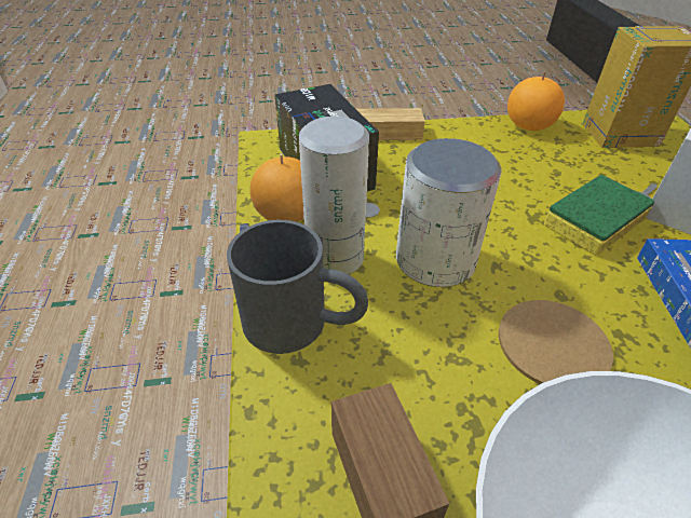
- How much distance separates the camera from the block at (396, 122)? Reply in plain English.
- The block at (396, 122) lies at roughly 60.0 centimeters from the camera.
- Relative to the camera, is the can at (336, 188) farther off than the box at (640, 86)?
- No.
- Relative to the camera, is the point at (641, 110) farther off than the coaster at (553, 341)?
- Yes.
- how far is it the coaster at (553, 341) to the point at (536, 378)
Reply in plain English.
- Measured point to point, the coaster at (553, 341) and the point at (536, 378) are 4.1 centimeters apart.
